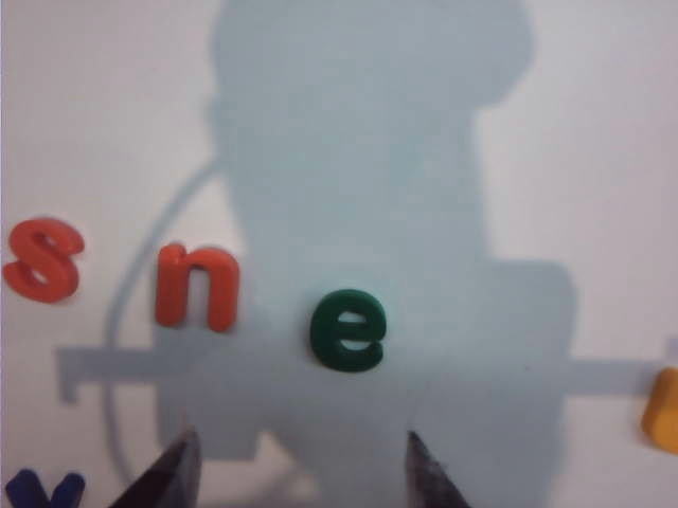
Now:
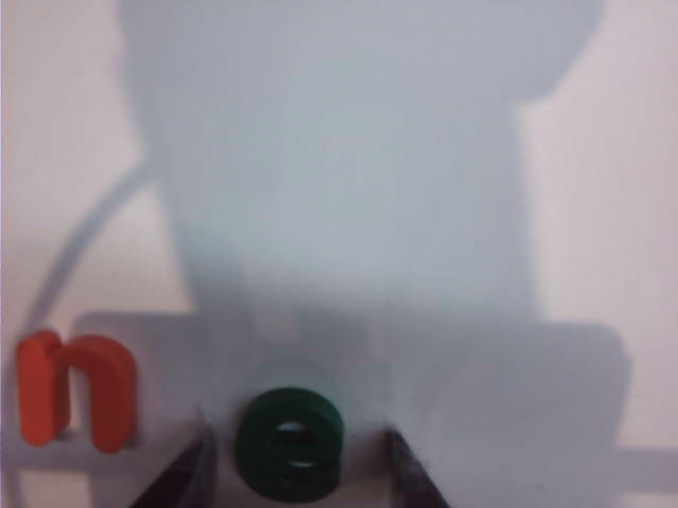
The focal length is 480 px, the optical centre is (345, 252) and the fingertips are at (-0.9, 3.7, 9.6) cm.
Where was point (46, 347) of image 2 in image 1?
[178, 254]
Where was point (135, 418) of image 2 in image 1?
[237, 309]
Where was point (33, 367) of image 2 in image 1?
[168, 267]
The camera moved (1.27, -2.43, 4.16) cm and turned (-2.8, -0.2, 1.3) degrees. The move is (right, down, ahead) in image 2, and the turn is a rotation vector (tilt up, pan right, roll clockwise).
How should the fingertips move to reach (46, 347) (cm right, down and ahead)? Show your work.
In image 1: (178, 254)
Lens distortion: small
With the camera's turn undone = (178, 254) rotated by (2.8, 0.2, -1.3) degrees = (180, 234)
Shift in x = 180 - 46 = 134 px
Pixels from centre = 180 - 345 = -165 px
Depth = (focal length * move right - pixels from centre * move ahead) / shift = (480 * 1.27 - (-165) * 4.16) / 134 = (609.6 - (-686.4)) / 134 = 1296 / 134 = 9.7 cm
Right of the camera = (x - centre x) * depth / focal length = (46 - 345) * 9.7 / 480 = -6.0 cm
Down from the camera = (y - centre y) * depth / focal length = (347 - 252) * 9.7 / 480 = 1.9 cm
From the fingertips = (right, down, depth) - fingertips = (-6.0, 1.9, 9.7) - (-0.9, 3.7, 9.6) = (-5.1, -1.8, 0.1) cm
Would closing now pinch that exact spot? no
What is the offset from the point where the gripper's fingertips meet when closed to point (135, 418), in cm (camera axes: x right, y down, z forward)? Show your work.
In image 1: (237, 309)
Lens distortion: small
With the camera's turn undone = (237, 309) rotated by (2.8, 0.2, -1.3) degrees = (240, 288)
Shift in y = 288 - 418 = -130 px
Pixels from centre = 288 - 252 = 36 px
Depth = (focal length * move down - pixels from centre * move ahead) / shift = (480 * (-2.43) - 36 * 4.16) / (-130) = (-1166.4 - 149.76) / (-130) = -1316.16 / (-130) = 10.1 cm
Right of the camera = (x - centre x) * depth / focal length = (135 - 345) * 10.1 / 480 = -4.4 cm
Down from the camera = (y - centre y) * depth / focal length = (418 - 252) * 10.1 / 480 = 3.5 cm
From the fingertips = (right, down, depth) - fingertips = (-4.4, 3.5, 10.1) - (-0.9, 3.7, 9.6) = (-3.5, -0.2, 0.5) cm
Would closing now pinch that exact spot? maybe
